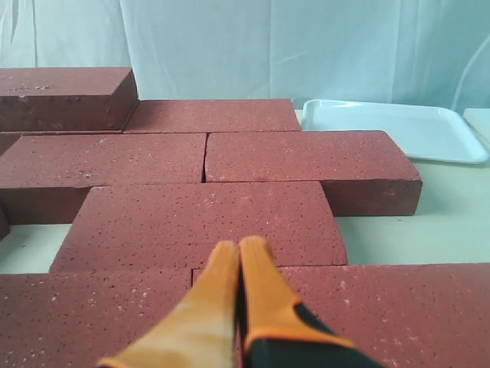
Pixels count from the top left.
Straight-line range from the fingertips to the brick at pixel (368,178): 31.6 cm.
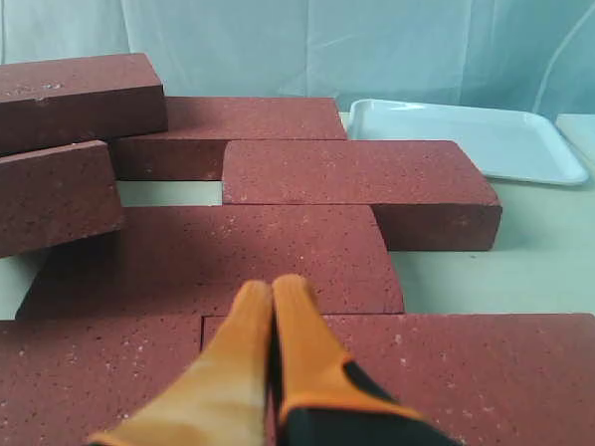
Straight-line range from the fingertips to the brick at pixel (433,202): 31.5 cm.
